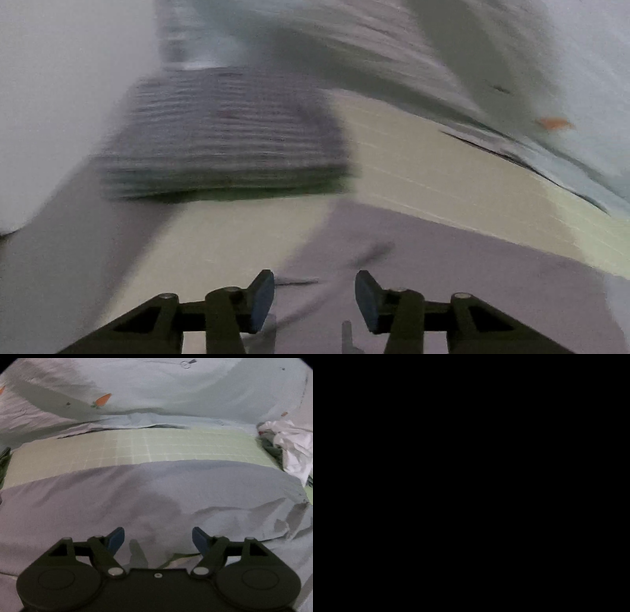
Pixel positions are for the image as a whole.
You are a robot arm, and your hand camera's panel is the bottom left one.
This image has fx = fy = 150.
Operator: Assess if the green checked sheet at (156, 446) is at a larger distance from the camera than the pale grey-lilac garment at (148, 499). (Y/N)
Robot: Y
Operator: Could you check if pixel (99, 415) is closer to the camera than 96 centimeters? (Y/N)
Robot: Y
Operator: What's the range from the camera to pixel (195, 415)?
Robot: 47.3 centimeters
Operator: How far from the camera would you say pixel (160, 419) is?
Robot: 45.9 centimeters
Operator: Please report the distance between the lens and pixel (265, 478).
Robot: 32.8 centimeters
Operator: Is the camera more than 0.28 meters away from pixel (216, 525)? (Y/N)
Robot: N
